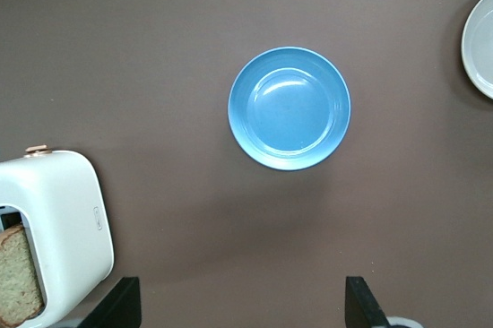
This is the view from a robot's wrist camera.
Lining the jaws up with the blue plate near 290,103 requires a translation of 5 cm to the right and 11 cm up.
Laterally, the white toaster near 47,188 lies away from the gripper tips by 28 cm to the left.
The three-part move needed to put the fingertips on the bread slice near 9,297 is 29 cm to the left, 13 cm down and 22 cm forward.
